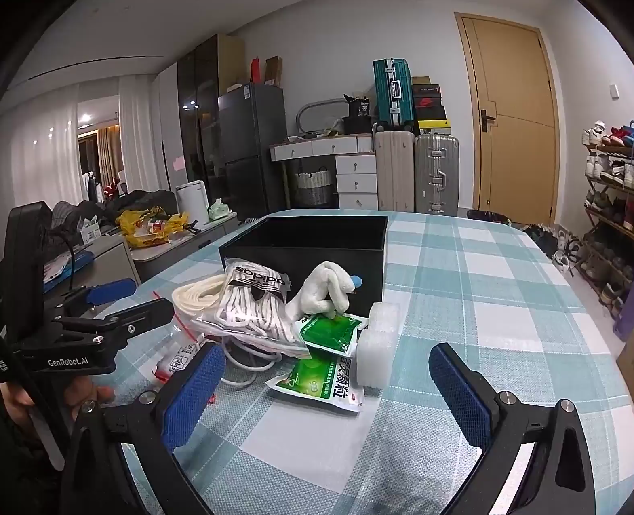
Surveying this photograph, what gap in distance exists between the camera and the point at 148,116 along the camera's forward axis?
254.5 cm

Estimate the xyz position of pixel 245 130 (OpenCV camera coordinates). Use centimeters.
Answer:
(-70.2, -125.4, 214.0)

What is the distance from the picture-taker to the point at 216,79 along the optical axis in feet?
6.77

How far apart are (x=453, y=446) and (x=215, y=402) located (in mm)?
175

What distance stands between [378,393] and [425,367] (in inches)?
1.83

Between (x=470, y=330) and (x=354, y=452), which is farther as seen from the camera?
(x=470, y=330)

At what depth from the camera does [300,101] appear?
88.69 inches

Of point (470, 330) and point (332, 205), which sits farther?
point (332, 205)

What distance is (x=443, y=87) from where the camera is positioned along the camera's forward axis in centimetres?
163.1

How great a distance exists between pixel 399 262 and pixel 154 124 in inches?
153.63

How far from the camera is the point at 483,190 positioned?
1876 millimetres

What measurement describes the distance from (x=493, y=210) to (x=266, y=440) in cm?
252.0

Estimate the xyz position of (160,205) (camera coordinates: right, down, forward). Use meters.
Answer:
(-1.276, -0.445, 1.703)

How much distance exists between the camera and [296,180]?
2.25m

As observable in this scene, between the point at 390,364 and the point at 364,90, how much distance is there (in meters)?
2.47

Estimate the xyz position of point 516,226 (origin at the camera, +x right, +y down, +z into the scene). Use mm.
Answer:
(1796, -321, 1710)

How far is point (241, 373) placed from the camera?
7.39 inches

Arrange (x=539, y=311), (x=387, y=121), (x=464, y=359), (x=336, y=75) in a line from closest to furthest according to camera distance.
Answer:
(x=464, y=359), (x=539, y=311), (x=387, y=121), (x=336, y=75)

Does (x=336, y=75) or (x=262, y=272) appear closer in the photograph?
(x=262, y=272)

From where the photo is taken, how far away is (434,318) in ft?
0.74

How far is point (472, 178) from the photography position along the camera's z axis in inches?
74.24

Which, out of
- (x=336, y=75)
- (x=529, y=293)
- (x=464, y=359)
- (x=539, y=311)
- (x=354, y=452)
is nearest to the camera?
(x=354, y=452)

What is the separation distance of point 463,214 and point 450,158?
0.66m
